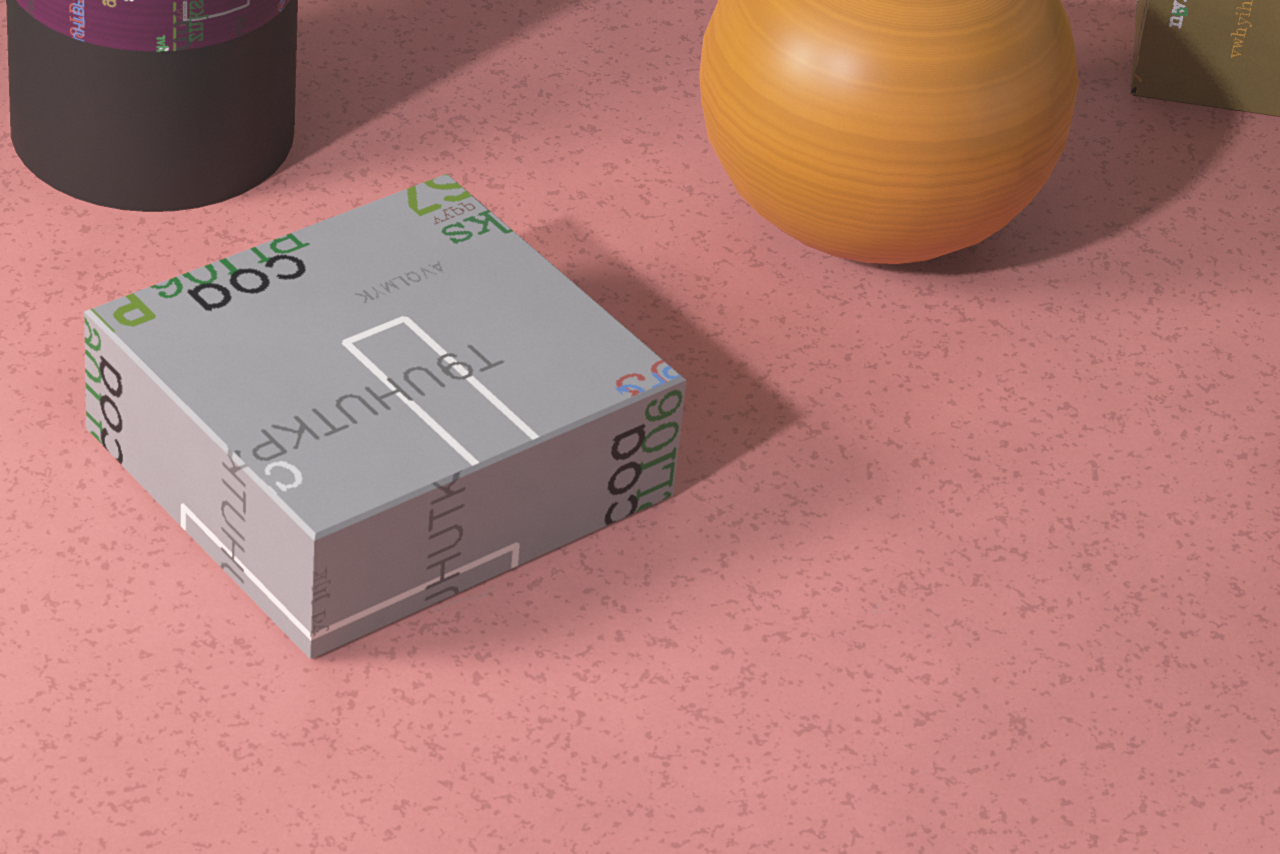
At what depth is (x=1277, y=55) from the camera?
82.3cm

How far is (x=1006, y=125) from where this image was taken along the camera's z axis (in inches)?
29.14

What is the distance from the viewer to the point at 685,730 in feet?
2.195

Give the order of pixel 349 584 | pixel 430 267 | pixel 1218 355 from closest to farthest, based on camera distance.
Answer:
pixel 349 584, pixel 430 267, pixel 1218 355

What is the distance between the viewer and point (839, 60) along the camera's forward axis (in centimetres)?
73.3

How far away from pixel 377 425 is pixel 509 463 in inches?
0.98

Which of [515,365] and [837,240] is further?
[837,240]

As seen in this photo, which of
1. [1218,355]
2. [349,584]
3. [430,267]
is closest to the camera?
[349,584]

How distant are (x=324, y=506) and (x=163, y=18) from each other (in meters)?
0.131

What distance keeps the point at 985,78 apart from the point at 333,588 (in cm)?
17.1

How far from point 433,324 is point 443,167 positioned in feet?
0.318

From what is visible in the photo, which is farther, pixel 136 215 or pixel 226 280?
pixel 136 215

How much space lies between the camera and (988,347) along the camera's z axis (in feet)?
2.498

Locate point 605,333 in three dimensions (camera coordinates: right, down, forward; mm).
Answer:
(-7, -18, 706)

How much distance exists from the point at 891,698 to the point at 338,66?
22.0cm

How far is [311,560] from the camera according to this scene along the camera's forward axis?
65.9cm

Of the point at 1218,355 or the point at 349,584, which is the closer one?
the point at 349,584

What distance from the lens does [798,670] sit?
0.683 metres

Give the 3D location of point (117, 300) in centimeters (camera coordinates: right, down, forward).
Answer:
(-9.8, -2.4, 70.2)

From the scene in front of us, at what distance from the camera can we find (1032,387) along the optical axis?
29.63 inches

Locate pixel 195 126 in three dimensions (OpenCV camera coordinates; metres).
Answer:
(-0.090, -0.061, 0.763)

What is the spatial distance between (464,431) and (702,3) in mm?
201

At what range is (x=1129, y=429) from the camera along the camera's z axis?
0.745 metres
